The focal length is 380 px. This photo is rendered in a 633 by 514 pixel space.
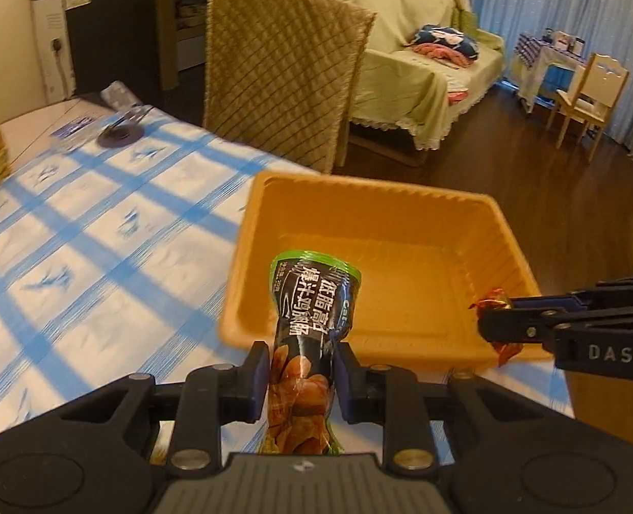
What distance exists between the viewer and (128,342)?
0.993 ft

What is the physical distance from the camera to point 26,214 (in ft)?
1.32

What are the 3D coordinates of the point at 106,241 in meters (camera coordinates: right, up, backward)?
(-0.238, 0.017, -0.386)

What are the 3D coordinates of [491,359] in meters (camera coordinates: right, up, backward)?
(0.132, -0.076, -0.257)

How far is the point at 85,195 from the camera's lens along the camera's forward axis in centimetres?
44.0

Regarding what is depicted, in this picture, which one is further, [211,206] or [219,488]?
[211,206]

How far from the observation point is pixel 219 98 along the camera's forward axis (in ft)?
3.12

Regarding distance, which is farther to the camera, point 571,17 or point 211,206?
point 571,17

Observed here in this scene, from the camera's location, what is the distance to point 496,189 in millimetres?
2030

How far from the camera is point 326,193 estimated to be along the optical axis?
39.7 cm

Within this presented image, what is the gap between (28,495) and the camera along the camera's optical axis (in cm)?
3.9

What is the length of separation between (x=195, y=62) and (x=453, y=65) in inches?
84.49

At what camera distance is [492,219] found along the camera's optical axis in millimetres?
387

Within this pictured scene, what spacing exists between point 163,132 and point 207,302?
0.36m

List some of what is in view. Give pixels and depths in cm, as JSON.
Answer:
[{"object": "orange plastic tray", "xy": [415, 206], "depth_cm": 40.5}, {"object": "quilt-covered chair", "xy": [282, 73], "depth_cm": 85.4}, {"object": "blue-and-white checked tablecloth", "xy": [58, 252], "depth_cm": 36.5}]

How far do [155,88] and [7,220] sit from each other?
30.57 inches

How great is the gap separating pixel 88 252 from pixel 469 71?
9.166 feet

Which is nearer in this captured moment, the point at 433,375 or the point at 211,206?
the point at 433,375
